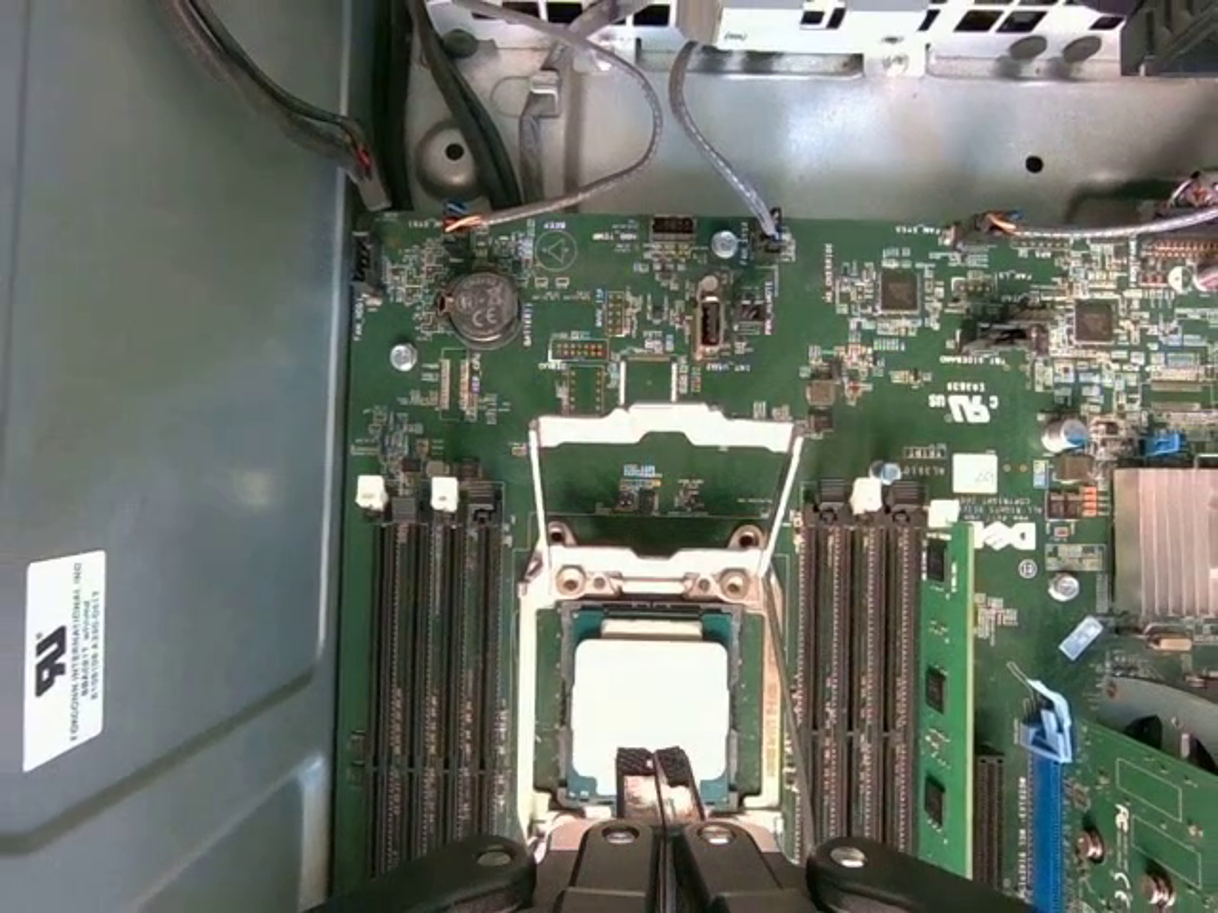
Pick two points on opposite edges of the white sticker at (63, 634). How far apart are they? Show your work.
Real span ≈ 3.0 cm
Edges: (62, 754), (65, 558)
Span in pixels = sqrt((65 - 62)^2 + (754 - 558)^2) = 196 px
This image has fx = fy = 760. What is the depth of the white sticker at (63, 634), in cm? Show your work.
Depth = focal length * real span / span in pixels = 760 * 3.0 / 196 = 11.6 cm
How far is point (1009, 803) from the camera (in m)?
0.21
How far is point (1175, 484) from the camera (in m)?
0.21
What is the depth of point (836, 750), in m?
0.21
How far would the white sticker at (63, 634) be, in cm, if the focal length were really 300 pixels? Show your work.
Depth = focal length * real span / span in pixels = 300 * 3.0 / 196 = 4.6 cm
